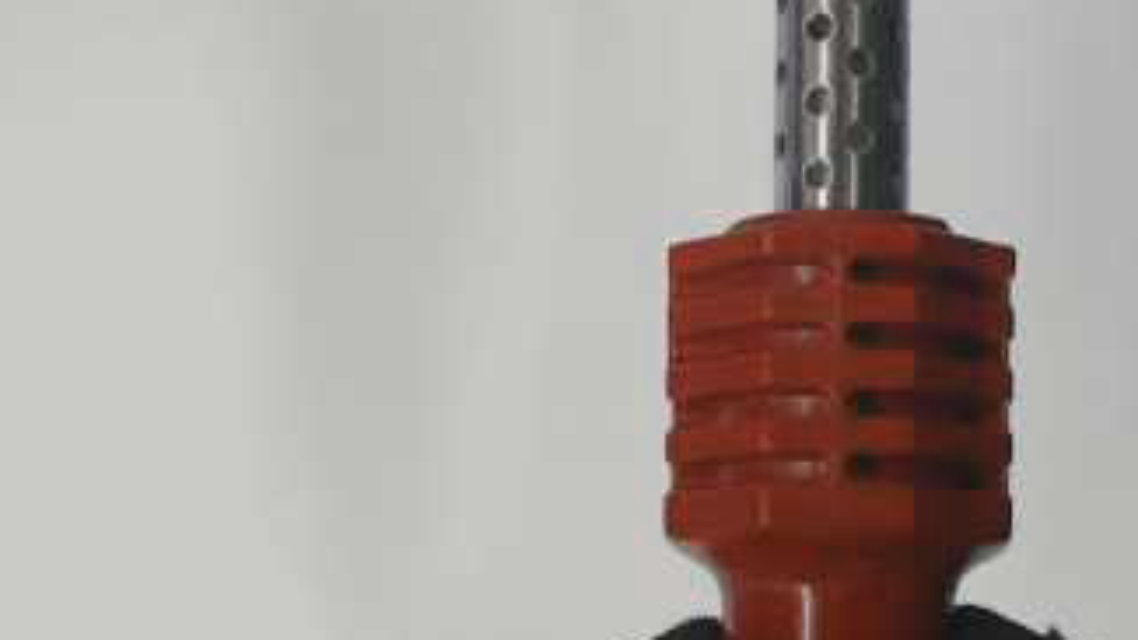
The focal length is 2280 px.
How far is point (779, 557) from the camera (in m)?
0.15
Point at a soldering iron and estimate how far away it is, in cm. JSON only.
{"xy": [835, 582], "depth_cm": 15.4}
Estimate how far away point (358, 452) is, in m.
0.25
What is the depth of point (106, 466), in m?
0.24
